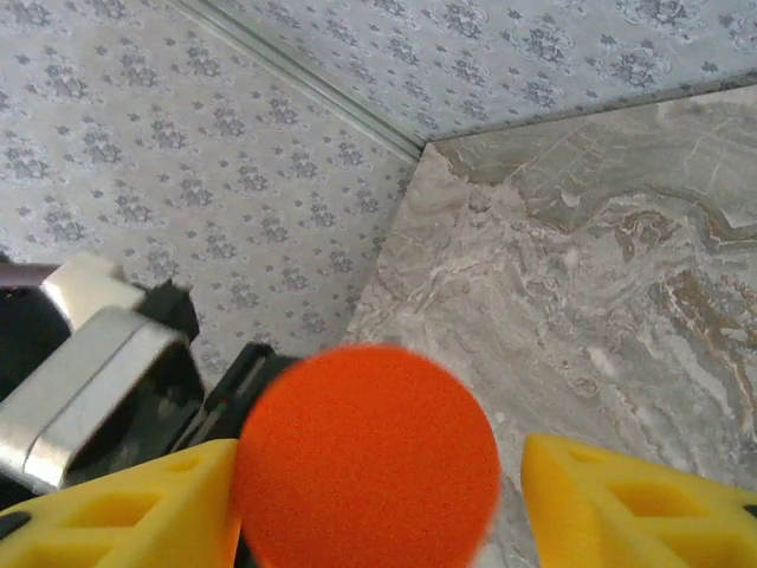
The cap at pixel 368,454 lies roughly 7mm from the fingertips.
